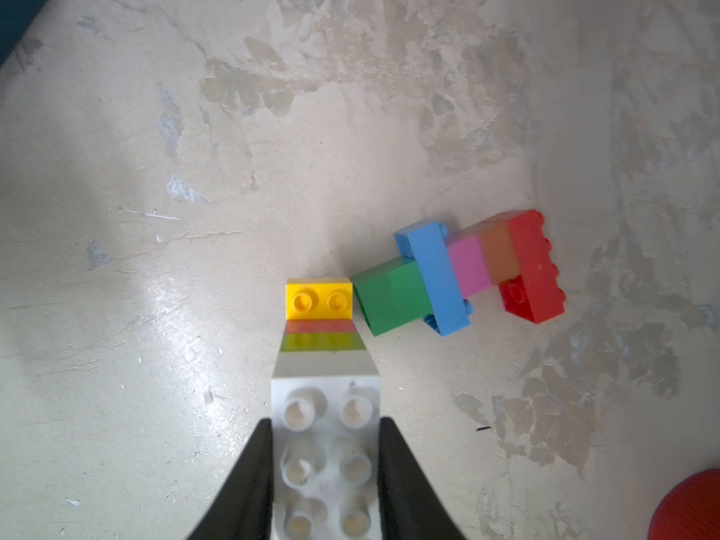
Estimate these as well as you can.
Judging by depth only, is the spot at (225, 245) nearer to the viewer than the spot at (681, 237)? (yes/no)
yes
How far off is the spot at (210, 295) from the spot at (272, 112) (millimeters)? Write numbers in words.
one hundred ten millimetres
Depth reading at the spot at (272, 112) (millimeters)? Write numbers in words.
one hundred seventy-six millimetres
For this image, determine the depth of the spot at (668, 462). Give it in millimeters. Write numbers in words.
two hundred forty-nine millimetres
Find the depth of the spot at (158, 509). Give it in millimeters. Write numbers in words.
one hundred eighty-seven millimetres
